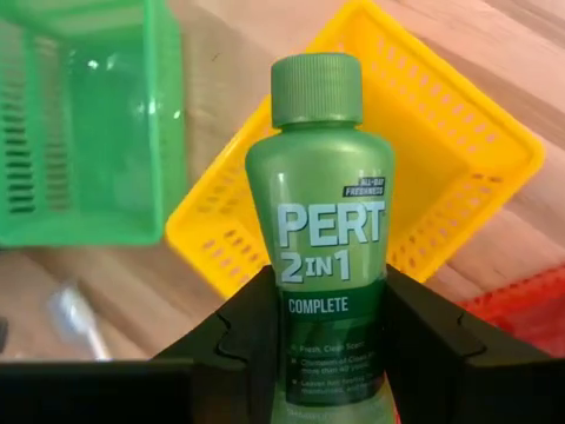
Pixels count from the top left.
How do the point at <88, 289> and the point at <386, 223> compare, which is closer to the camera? The point at <386, 223>.
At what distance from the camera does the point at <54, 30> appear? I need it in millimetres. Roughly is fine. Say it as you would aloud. Two hundred fifty-two millimetres.
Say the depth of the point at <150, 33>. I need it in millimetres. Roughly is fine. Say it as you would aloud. One hundred ninety-eight millimetres.
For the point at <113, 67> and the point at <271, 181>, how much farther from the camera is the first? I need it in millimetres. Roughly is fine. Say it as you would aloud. One hundred seventy-five millimetres.
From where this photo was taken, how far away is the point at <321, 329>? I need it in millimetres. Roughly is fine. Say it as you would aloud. Eighty-three millimetres.
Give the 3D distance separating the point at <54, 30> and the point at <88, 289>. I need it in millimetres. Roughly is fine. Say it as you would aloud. One hundred seventy-five millimetres.
